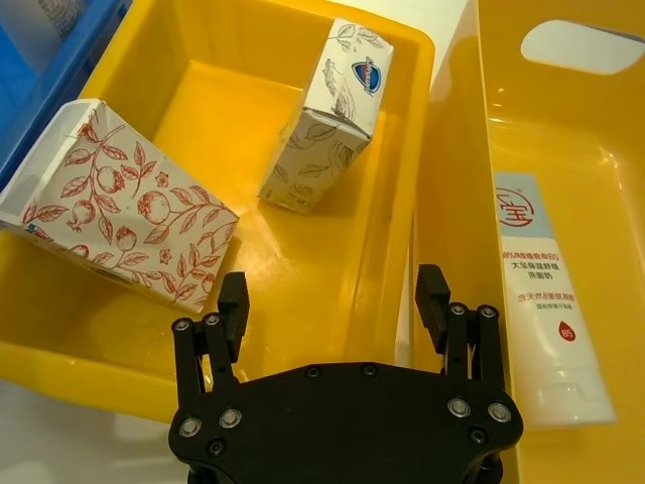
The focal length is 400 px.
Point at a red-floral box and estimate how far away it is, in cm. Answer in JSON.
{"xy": [95, 192], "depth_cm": 16.7}
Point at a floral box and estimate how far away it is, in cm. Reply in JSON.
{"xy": [330, 128], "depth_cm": 17.9}
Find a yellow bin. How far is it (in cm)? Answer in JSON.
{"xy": [207, 76], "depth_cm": 30.5}
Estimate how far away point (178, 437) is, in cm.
10.4
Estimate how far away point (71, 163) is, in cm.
15.8
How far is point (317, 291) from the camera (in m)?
0.256
